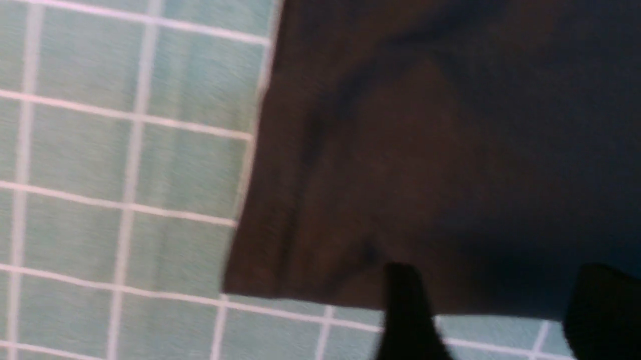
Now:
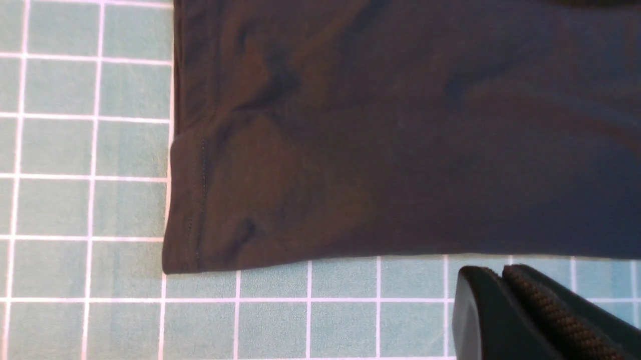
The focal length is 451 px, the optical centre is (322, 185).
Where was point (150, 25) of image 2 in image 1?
out of view
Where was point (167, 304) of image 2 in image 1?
[229, 310]
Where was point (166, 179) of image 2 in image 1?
[249, 135]
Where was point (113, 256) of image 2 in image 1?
[158, 235]
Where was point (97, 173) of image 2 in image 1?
[146, 111]
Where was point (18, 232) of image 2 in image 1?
[29, 182]
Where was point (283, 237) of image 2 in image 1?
[407, 254]
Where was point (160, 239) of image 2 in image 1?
[228, 222]
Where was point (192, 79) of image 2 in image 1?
out of view
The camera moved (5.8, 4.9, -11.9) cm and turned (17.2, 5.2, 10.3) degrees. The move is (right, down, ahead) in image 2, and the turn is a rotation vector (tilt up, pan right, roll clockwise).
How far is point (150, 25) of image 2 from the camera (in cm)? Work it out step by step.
Match in image 1: out of view, so can't triangulate
Depth ≈ 31.1 cm
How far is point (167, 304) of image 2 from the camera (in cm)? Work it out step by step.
Match in image 1: (229, 310)
Lens distortion: small
Corrected for the turn = (229, 310) rotated by (-17.2, -5.2, -10.3) degrees = (209, 502)
Parallax in y = 502 - 304 = 198 px
Pixels from centre = 502 - 185 = 317 px
Depth = (focal length · move down - pixels from centre · move ahead) / parallax = (451 · 4.9 - 317 · (-11.9)) / 198 = (2209.9 - (-3772.3)) / 198 = 5982.2 / 198 = 30.2 cm
